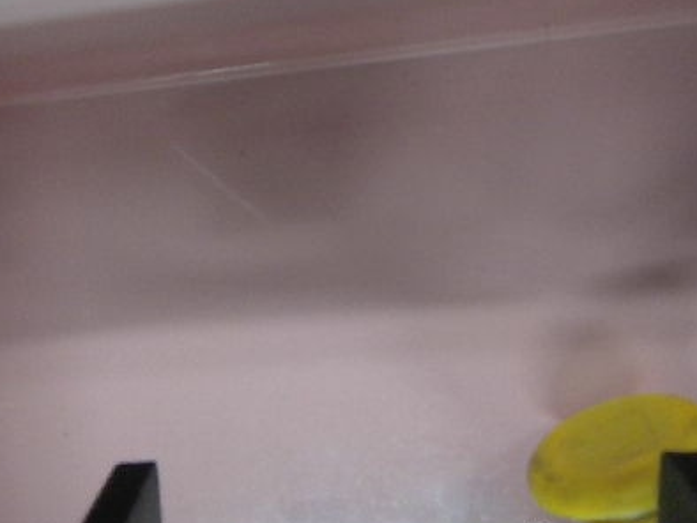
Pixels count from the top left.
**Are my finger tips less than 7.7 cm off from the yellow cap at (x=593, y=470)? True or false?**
true

